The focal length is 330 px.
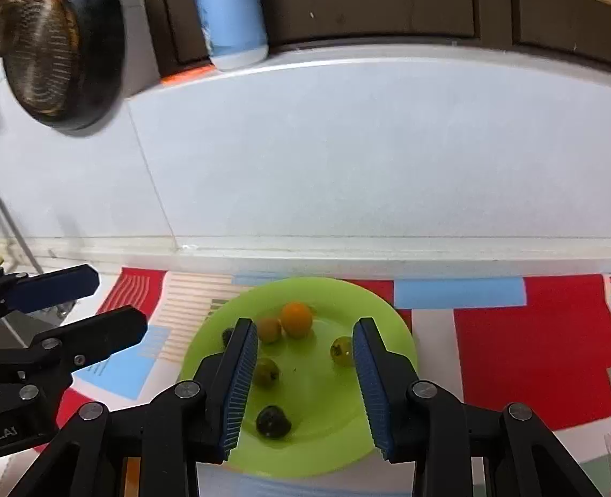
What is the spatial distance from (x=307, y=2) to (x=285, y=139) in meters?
0.15

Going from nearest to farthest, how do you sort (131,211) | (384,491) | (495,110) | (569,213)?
(384,491) → (495,110) → (569,213) → (131,211)

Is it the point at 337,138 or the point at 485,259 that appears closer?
the point at 337,138

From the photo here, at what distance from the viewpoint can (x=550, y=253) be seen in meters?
0.29

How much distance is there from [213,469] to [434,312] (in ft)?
0.84

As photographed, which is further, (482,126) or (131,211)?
(131,211)

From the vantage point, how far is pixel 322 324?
1.054 feet

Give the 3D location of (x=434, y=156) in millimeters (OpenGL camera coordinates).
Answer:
(116, 81, -274)

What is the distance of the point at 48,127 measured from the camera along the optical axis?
1.037 feet

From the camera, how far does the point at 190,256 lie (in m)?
0.39

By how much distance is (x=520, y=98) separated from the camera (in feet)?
0.72

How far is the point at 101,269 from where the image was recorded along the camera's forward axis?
1.453ft

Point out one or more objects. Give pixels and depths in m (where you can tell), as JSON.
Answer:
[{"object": "patterned mat", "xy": [531, 342], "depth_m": 0.261}, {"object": "tap", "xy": [7, 219]}]

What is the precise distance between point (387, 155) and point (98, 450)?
289mm

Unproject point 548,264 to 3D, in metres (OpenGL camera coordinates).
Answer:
(0.271, -0.020, -0.297)

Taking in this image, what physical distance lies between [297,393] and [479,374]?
16.4 cm

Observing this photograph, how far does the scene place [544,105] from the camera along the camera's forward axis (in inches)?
8.49

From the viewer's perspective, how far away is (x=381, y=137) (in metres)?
0.27
